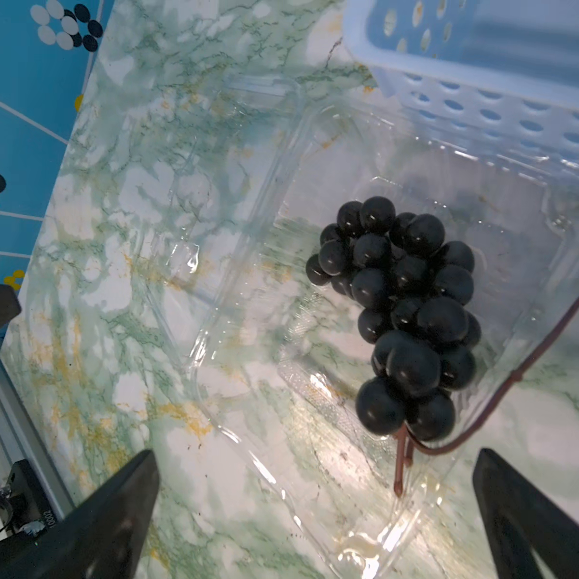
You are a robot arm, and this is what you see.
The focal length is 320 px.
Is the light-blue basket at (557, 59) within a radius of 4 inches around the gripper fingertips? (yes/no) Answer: no
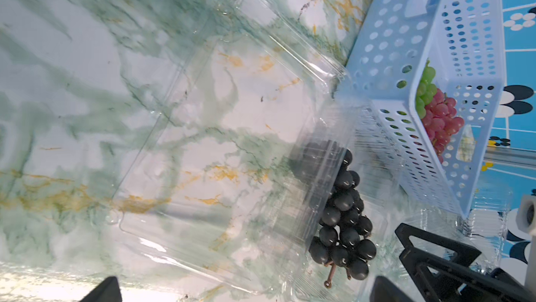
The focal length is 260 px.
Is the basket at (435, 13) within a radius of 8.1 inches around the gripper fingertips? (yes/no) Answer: no
